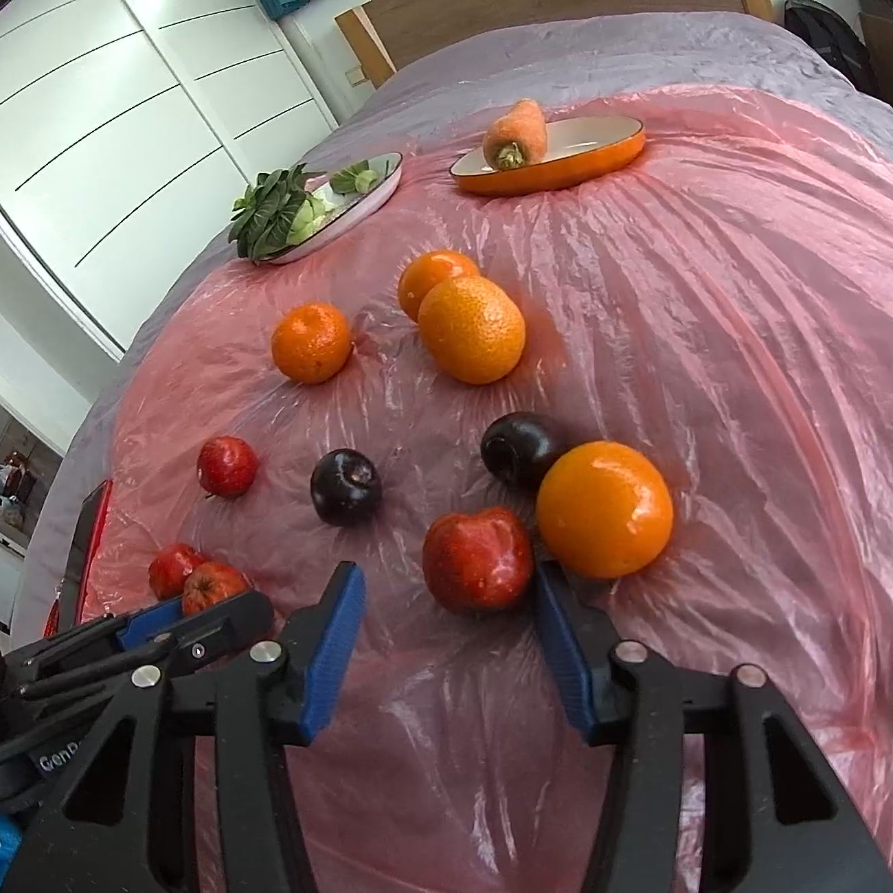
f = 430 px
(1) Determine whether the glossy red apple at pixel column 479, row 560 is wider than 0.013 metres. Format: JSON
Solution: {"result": true}
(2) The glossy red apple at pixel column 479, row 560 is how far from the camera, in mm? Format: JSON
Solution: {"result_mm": 104}
